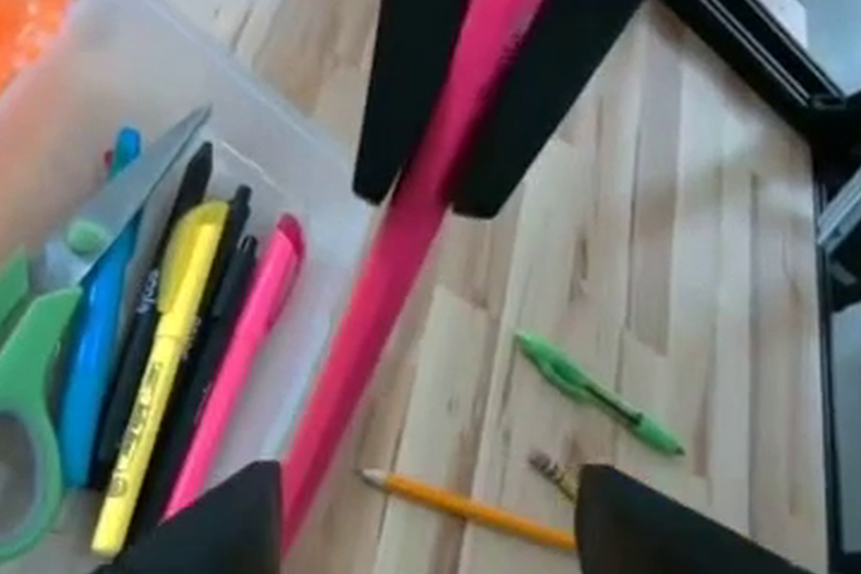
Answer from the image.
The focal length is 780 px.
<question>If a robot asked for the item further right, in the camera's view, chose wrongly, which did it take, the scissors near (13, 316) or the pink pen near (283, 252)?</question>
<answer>The scissors</answer>
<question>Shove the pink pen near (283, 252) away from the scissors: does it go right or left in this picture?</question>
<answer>Right</answer>
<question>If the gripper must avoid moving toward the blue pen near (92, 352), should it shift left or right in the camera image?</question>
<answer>Right</answer>
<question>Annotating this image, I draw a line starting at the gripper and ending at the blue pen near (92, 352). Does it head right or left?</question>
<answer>Left</answer>
